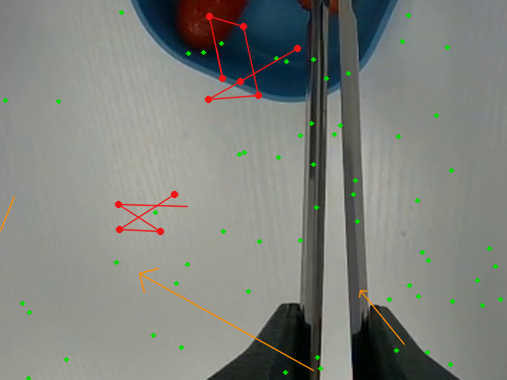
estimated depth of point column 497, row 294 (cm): 31.2
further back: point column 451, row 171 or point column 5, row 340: point column 5, row 340
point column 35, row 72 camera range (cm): 29.6
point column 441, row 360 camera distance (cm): 33.6
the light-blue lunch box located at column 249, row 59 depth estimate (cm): 26.3
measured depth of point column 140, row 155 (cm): 30.7
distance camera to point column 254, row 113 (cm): 28.9
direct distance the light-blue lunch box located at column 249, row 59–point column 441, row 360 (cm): 21.6
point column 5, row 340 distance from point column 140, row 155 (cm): 16.0
